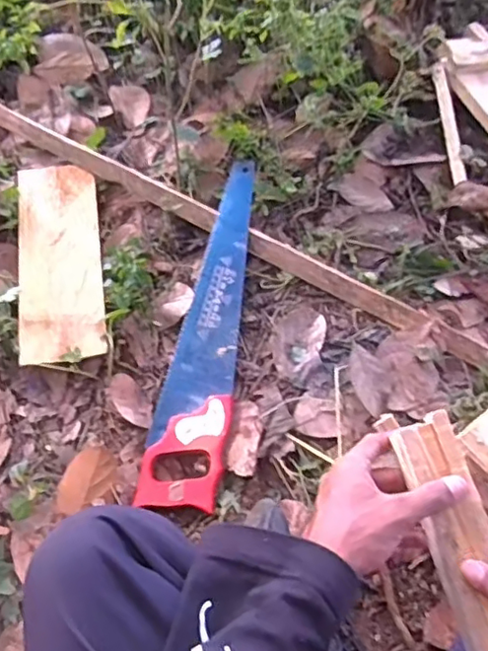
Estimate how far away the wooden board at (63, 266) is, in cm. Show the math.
Edge pixels: (55, 165), (65, 363)
Real size ≈ 26.6 cm
Apparent size = √((65 − 55)² + (363 − 165)²) = 198 px
Focal length ≈ 600 px
Depth = focal length × real size / apparent size = 600 × 26.6 / 198 = 80.6 cm
